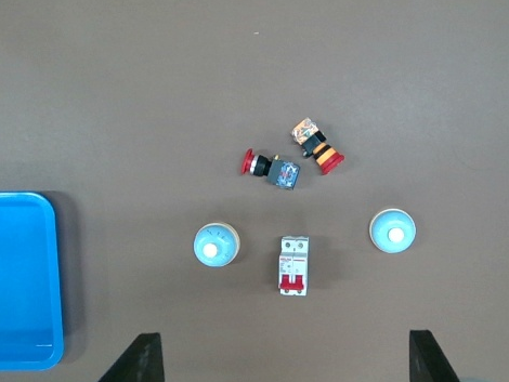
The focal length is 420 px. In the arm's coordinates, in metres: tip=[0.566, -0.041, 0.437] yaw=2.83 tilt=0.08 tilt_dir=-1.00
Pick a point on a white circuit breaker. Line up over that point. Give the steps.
White circuit breaker: at (292, 282)
Where the gripper would land: (321, 207)
Offset right in the image ≈ -0.037 m
Offset up in the image ≈ -0.091 m
Image right, in the arm's axes = (cos(yaw), sin(yaw)) = (cos(2.83), sin(2.83)) = (-0.952, 0.307)
Image up, in the arm's axes = (-sin(yaw), cos(yaw)) = (-0.307, -0.952)
Move = offset right × image right + offset up × image up = -0.037 × (-0.952, 0.307) + (-0.091) × (-0.307, -0.952) = (0.063, 0.075) m
Goal = tip + move = (0.566, -0.041) + (0.063, 0.075) = (0.629, 0.034) m
Length of the move = √(0.063² + 0.075²) = 0.098 m
Lined up already (within 0.02 m)? 0.098 ≥ 0.02, so no
